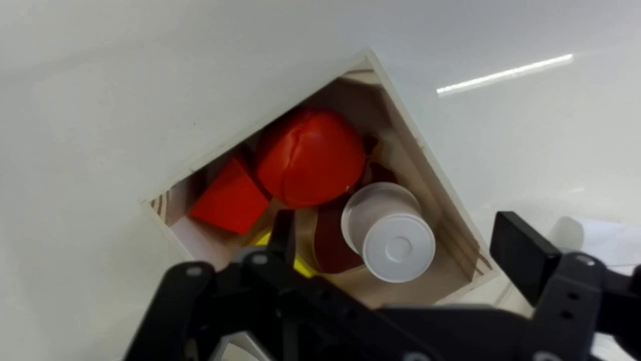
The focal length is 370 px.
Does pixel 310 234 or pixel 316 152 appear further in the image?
pixel 310 234

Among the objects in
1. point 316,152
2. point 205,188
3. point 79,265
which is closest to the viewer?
point 316,152

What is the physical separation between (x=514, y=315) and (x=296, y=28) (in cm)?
18.6

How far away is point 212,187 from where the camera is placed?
0.190m

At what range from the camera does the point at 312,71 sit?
0.222 meters

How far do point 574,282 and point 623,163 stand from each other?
19.4cm

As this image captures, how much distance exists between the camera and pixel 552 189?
24.1 centimetres

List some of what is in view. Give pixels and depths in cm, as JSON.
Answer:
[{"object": "red ball", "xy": [312, 160], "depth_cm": 18.2}, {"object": "red block", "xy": [230, 198], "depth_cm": 19.2}, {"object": "coffee pod", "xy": [397, 247], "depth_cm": 18.2}]

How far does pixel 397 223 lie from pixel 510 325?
0.092 meters

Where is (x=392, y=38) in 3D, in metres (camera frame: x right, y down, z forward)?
(0.042, -0.085, 0.218)

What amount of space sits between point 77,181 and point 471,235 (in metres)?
0.239

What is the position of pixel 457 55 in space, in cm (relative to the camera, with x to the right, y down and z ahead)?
(8.1, -7.6, 22.1)

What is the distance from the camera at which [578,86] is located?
0.226m

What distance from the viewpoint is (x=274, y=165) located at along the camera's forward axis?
18.3cm

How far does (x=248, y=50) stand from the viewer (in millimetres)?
219

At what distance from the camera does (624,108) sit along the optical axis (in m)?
0.229

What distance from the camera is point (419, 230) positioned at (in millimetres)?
181

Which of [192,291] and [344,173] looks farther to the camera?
[344,173]
